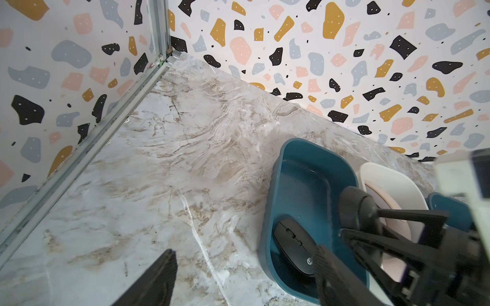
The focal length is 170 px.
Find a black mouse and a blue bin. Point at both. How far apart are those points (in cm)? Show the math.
Black mouse: at (295, 242), depth ~ 27.8 cm
Blue bin: at (312, 174), depth ~ 38.2 cm
Gap in the image plane ~ 11.8 cm
Depth gap = 38.2 - 27.8 = 10.4 cm
Straight-line distance = sqrt(gap in the image plane**2 + depth gap**2) = sqrt(11.8**2 + 10.4**2) = 15.7 cm
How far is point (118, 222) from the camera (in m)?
0.246
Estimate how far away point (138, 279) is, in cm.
7.4
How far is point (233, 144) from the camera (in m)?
0.364
